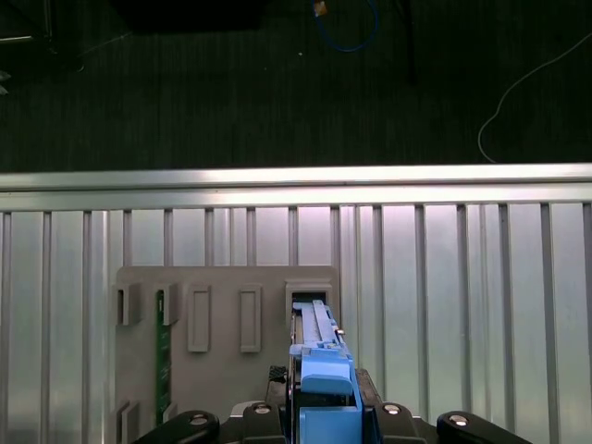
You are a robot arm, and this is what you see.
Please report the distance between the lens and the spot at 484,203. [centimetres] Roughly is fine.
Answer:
35 centimetres
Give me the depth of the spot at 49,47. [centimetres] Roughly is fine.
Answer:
110 centimetres
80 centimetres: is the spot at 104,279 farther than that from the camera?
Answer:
no
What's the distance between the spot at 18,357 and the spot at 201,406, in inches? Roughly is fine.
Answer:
7 inches
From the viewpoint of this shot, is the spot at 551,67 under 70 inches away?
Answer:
yes
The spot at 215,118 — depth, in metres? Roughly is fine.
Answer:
1.20 metres
